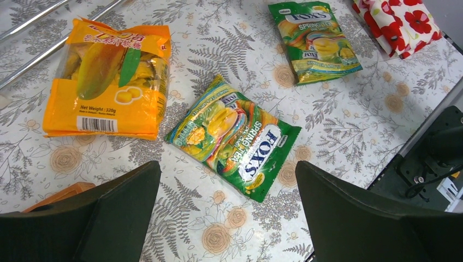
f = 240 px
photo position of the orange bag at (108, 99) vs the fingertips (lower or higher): Higher.
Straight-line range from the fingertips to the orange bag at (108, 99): 21.9 cm.
